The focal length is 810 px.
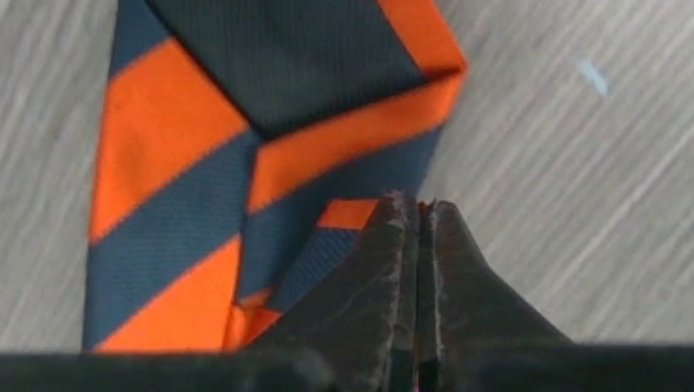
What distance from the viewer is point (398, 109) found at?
0.165m

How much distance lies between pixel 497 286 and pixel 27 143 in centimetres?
12.0

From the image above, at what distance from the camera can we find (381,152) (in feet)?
0.555

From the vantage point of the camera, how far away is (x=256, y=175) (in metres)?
0.174

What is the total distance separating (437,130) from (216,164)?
47 millimetres

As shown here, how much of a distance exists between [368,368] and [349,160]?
9.7 cm

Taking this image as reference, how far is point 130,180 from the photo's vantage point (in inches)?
7.01

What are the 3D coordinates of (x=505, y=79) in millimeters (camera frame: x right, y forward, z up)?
(33, 162, 24)

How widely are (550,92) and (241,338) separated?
0.089 m

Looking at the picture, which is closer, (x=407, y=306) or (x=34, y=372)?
(x=34, y=372)

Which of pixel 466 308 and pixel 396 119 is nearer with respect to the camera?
pixel 466 308

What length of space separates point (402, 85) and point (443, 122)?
0.039ft

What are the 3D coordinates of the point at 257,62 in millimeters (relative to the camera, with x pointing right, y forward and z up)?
(-17, 162, 27)

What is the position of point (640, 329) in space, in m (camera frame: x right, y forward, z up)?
(0.070, 0.188, -0.031)

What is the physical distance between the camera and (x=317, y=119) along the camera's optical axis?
0.550ft

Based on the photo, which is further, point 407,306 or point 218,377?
point 407,306

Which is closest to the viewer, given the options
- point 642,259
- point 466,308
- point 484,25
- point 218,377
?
point 218,377

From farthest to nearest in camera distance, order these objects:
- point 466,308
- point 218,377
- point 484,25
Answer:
point 484,25 → point 466,308 → point 218,377

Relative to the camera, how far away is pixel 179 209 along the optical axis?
0.180 m

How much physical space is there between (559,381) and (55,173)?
0.168 m

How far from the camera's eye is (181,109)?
16.9 centimetres

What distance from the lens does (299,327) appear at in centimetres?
9.0

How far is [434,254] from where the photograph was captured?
0.373 ft
